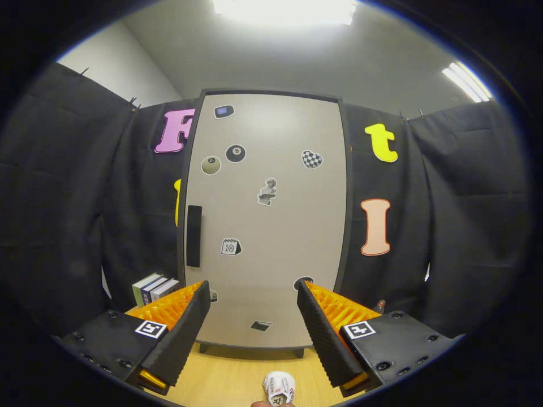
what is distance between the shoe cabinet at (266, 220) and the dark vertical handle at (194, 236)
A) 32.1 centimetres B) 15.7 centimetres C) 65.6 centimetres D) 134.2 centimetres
B)
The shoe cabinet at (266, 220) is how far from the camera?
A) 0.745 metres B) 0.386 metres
B)
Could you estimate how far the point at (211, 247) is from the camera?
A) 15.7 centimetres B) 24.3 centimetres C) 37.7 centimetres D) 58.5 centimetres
C)
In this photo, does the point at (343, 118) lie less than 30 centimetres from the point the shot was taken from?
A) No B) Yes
A)
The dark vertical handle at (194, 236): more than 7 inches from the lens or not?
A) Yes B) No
A)
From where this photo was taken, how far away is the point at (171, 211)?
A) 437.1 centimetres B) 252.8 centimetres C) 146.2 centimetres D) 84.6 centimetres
D)
